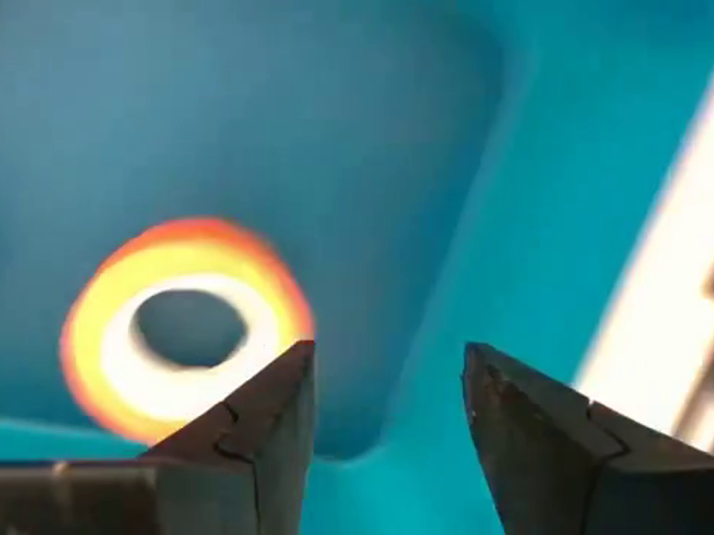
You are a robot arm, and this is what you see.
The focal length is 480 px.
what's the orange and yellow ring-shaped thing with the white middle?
it looks like a roll of tape.

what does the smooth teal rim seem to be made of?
it seems to be made of plastic.

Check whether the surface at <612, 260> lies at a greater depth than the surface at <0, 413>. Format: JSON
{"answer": false}

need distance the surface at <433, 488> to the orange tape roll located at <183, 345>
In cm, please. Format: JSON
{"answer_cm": 9.4}

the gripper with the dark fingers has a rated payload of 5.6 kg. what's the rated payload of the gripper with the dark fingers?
its rated payload is 5.6 kg.

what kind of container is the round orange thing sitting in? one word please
bin

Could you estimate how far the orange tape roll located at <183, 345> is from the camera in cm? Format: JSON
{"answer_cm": 15.3}

